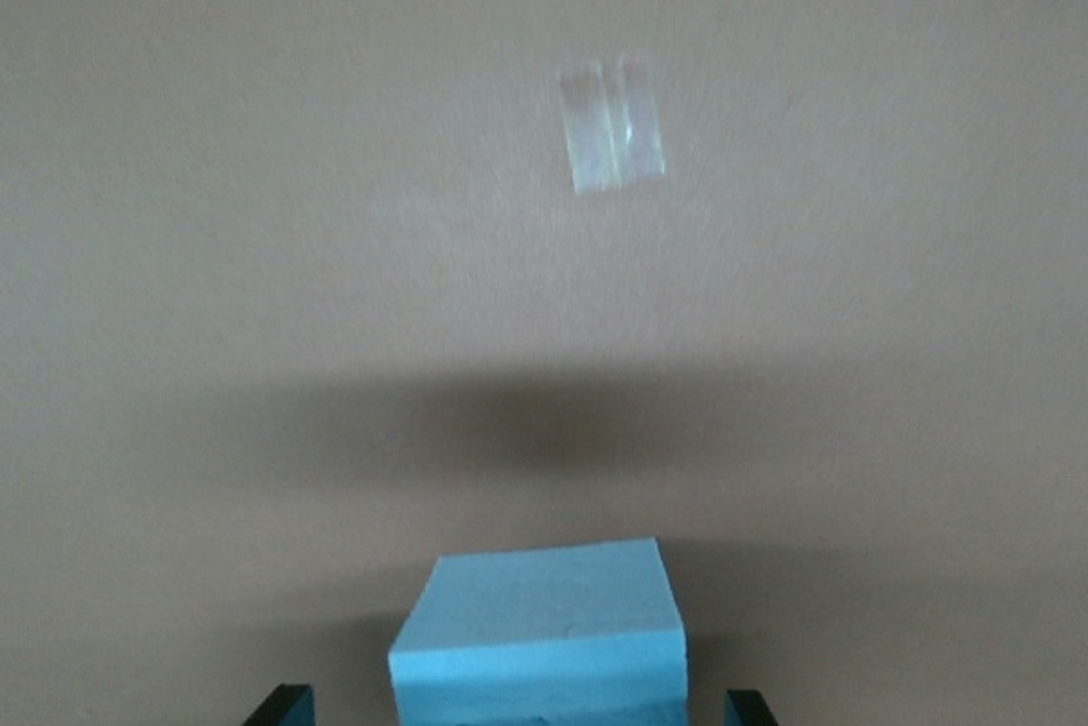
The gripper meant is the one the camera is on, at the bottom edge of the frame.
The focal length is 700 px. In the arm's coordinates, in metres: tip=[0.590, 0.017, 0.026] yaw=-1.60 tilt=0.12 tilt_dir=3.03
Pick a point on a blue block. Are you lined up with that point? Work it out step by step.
Blue block: pixel (543, 721)
Where the gripper would land: (522, 702)
Offset right in the image ≈ 0.006 m
Offset up in the image ≈ 0.010 m, ignoring height (the point only appears below the landing spot because of the viewpoint)
Image right, in the arm's axes = (cos(yaw), sin(yaw)) = (cos(-1.60), sin(-1.60)) = (-0.029, -1.000)
Image up, in the arm's axes = (-sin(yaw), cos(yaw)) = (1.000, -0.029)
Move = offset right × image right + offset up × image up = 0.006 × (-0.029, -1.000) + 0.010 × (1.000, -0.029) = (0.010, -0.006) m
Target = tip + move = (0.590, 0.017) + (0.010, -0.006) = (0.600, 0.011) m
Length of the move = √(0.010² + (-0.006)²) = 0.012 m
Lined up (within 0.02 m)? 0.012 < 0.02, so yes
